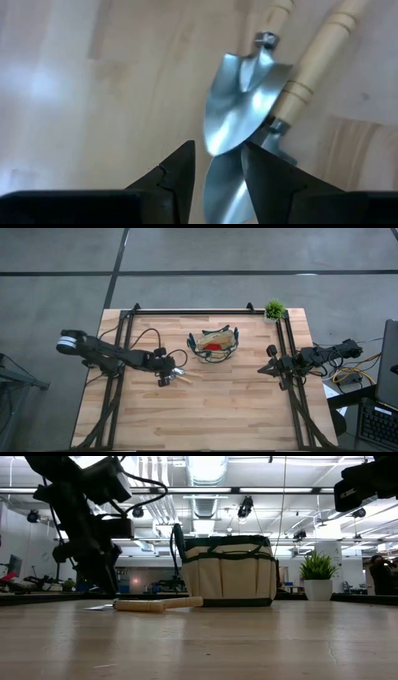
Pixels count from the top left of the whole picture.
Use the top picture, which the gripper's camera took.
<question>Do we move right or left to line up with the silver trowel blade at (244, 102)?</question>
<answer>right</answer>
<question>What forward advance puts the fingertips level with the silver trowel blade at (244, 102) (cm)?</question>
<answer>1.9</answer>
